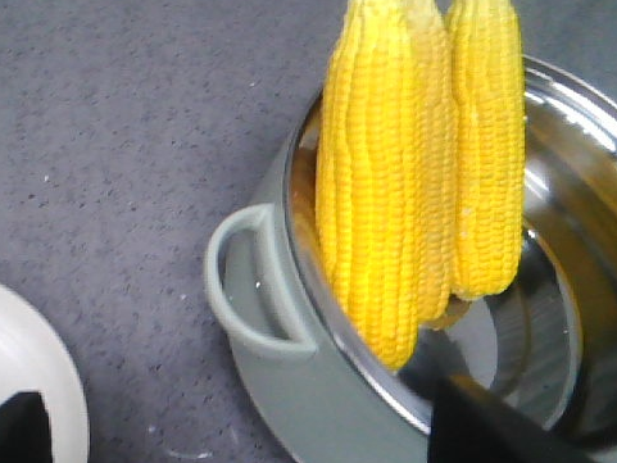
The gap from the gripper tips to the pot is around 32.3 cm.
